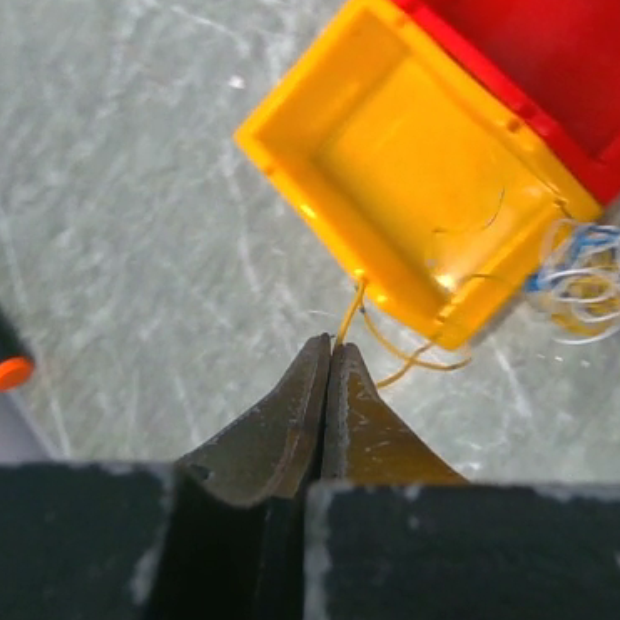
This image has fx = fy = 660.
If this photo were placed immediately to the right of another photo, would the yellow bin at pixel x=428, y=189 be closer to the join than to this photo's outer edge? no
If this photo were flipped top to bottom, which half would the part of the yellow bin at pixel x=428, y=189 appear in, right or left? right
